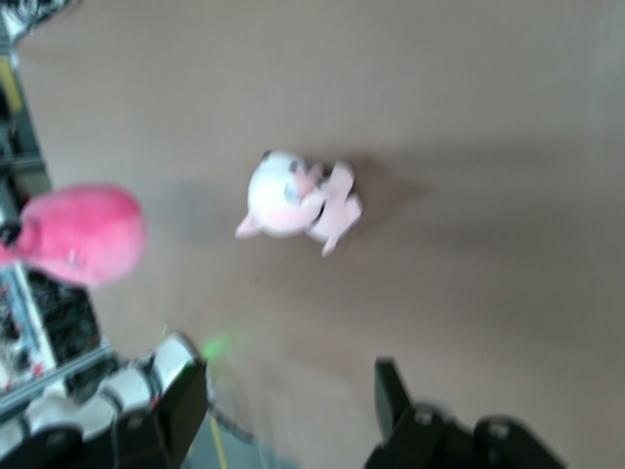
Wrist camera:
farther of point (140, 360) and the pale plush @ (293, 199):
point (140, 360)
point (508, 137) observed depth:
45.8 centimeters
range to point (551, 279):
47.7 centimeters
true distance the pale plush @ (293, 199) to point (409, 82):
22.4 centimeters
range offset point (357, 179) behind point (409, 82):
9.6 centimeters
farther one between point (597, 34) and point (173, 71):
point (173, 71)
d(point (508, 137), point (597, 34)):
12.5 centimeters
